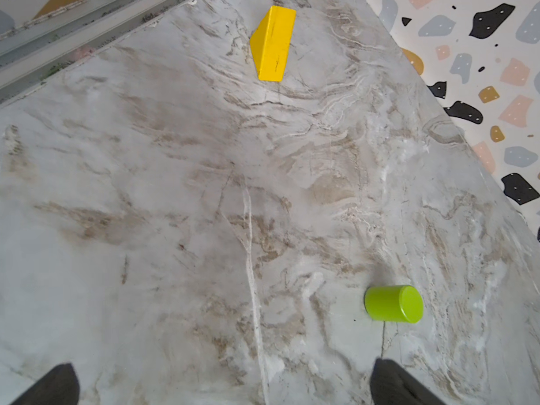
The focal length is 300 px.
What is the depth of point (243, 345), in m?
0.226
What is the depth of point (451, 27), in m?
0.401
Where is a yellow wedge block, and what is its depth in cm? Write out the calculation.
Pixel: (271, 37)
Endpoints: (250, 39), (289, 47)
Size in pixels = √((289 − 250)² + (47 − 39)²) = 40 px
Actual size ≈ 3.8 cm
Depth = focal length × actual size / size in pixels = 300 × 3.8 / 40 = 28.5 cm
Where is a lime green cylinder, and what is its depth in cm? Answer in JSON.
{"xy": [392, 302], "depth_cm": 26.0}
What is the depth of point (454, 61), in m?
0.422
